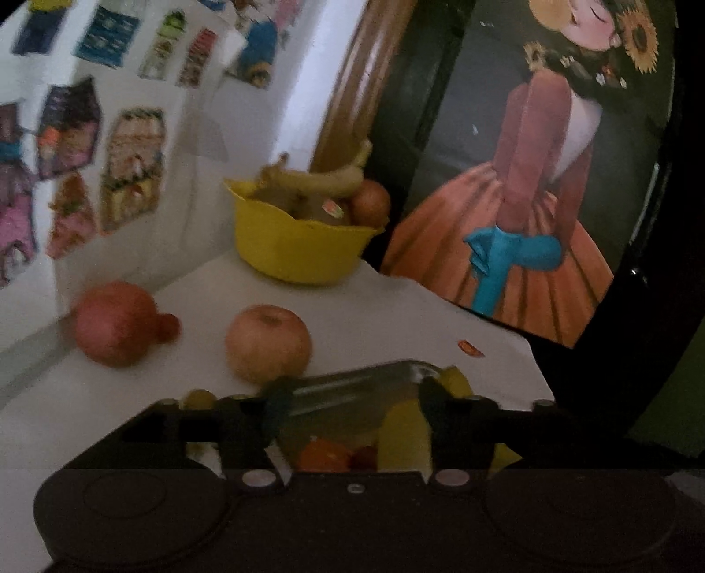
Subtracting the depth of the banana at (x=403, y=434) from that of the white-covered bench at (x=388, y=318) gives 23.5 cm.
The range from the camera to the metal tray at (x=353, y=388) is 27.3 cm.
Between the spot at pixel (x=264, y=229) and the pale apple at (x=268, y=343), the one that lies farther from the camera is the spot at pixel (x=264, y=229).
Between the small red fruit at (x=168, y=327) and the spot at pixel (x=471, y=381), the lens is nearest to the small red fruit at (x=168, y=327).
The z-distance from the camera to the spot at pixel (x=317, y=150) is 48.9 cm.
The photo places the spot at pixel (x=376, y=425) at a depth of 25.5 cm.
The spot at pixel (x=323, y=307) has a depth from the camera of 39.5 cm.
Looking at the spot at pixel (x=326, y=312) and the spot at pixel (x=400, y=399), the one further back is the spot at pixel (x=326, y=312).
